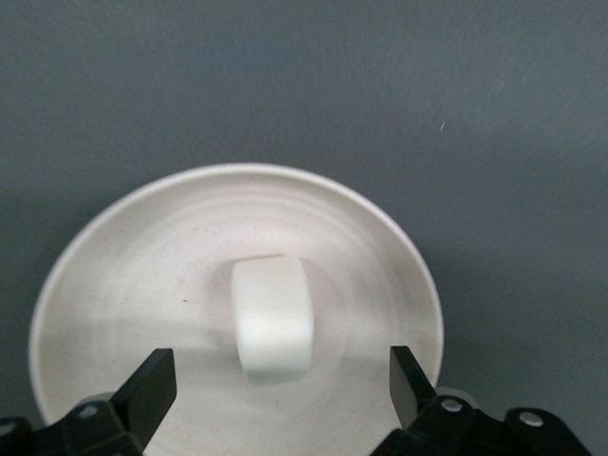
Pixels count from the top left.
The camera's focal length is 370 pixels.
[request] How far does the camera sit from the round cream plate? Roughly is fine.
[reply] It's roughly 0.18 meters from the lens.
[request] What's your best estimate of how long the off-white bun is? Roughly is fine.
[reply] close to 0.07 meters
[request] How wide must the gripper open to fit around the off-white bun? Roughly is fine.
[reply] I'd put it at 0.04 meters.
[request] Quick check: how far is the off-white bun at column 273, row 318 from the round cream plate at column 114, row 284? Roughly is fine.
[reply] approx 0.08 meters
